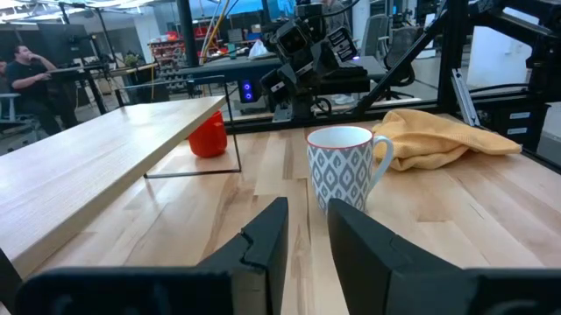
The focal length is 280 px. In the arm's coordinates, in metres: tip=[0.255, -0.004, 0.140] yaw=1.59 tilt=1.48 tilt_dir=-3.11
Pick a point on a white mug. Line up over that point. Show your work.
White mug: pixel (342, 171)
Going straight down, the gripper lands: below the image
Offset right in the image ≈ 0.046 m
Offset up in the image ≈ 0.193 m
Image right, in the arm's axes = (cos(yaw), sin(yaw)) = (cos(1.59), sin(1.59)) = (-0.019, 1.000)
Image up, in the arm's axes = (-sin(yaw), cos(yaw)) = (-1.000, -0.019)
Move = offset right × image right + offset up × image up = 0.046 × (-0.019, 1.000) + 0.193 × (-1.000, -0.019) = (-0.194, 0.042) m
Target = tip + move = (0.255, -0.004) + (-0.194, 0.042) = (0.061, 0.038) m
Length of the move = √((-0.194)² + 0.042²) = 0.198 m
Already lined up (within 0.02 m)? 0.198 ≥ 0.02, so no
